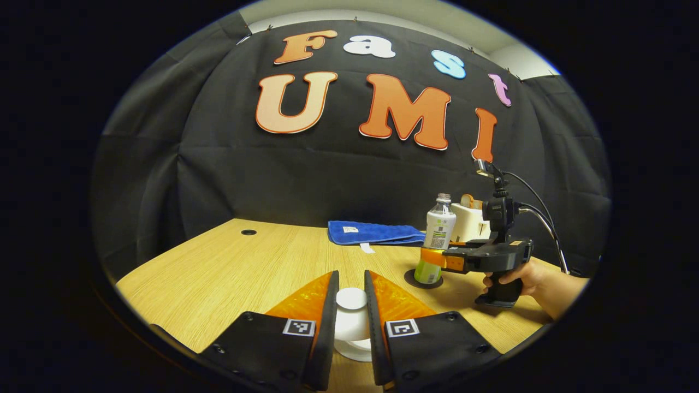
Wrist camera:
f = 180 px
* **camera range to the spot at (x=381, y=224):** 27.4 in.
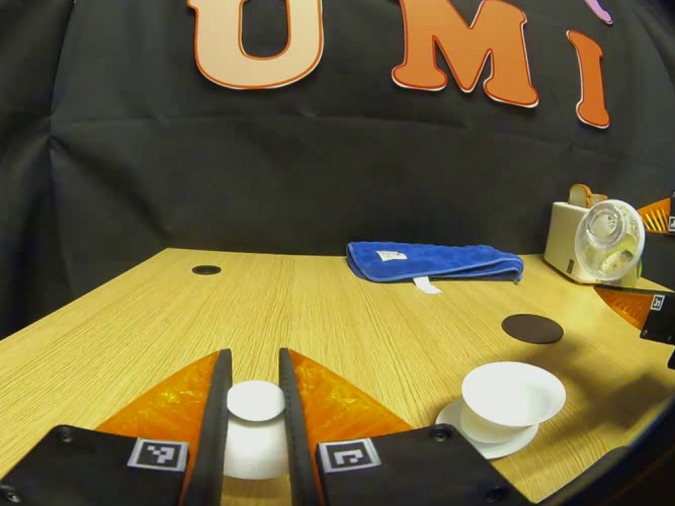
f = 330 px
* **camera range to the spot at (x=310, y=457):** 3.0 in.
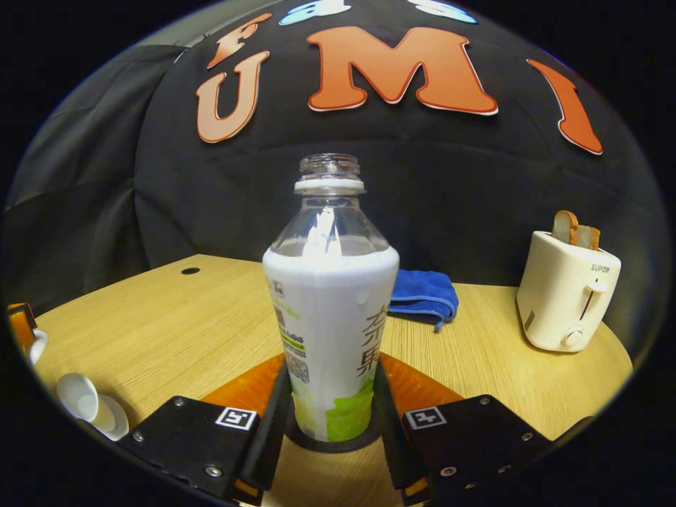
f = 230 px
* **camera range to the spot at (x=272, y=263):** 3.2 in.
